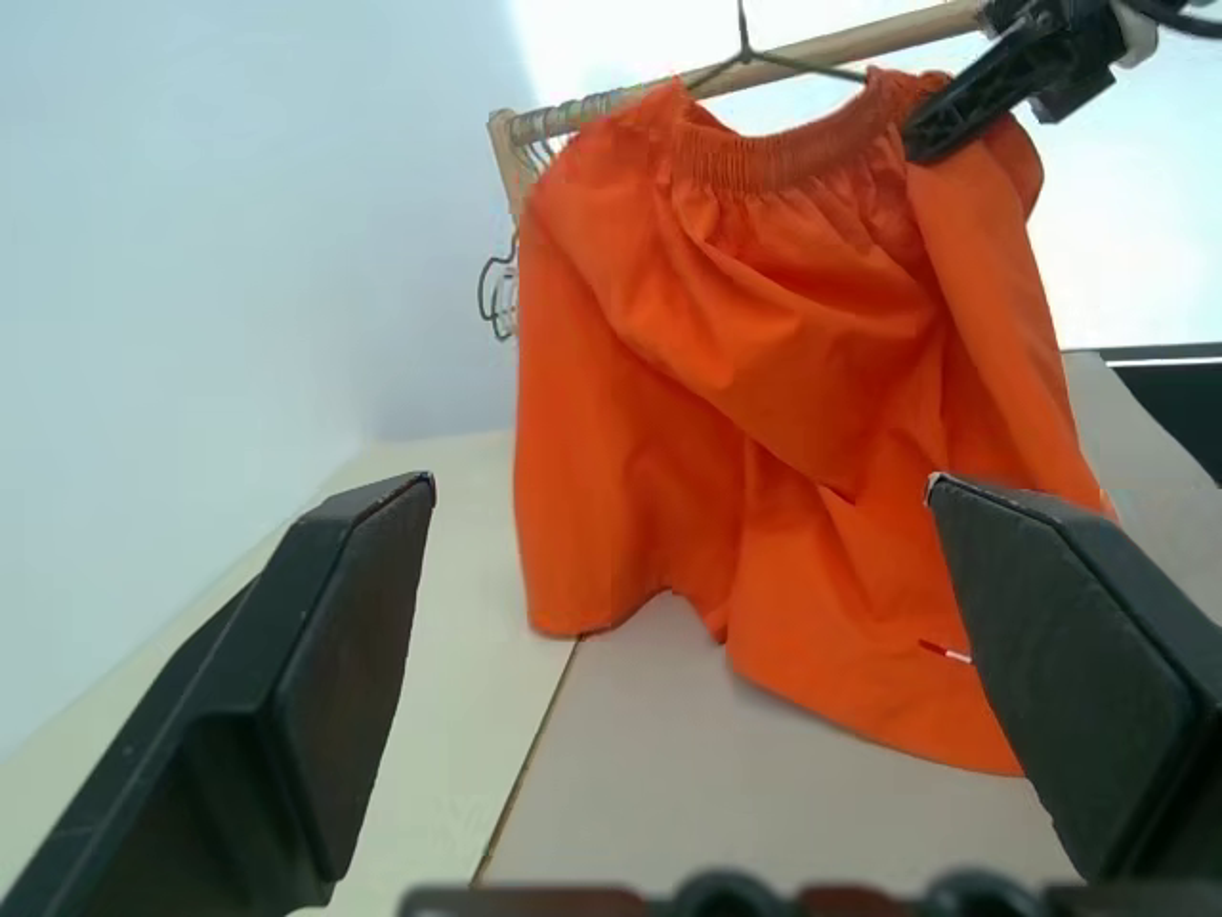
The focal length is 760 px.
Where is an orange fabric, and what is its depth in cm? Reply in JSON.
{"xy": [791, 323], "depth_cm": 37.2}
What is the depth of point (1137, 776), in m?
0.065
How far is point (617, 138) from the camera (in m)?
0.408
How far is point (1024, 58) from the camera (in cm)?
34.5
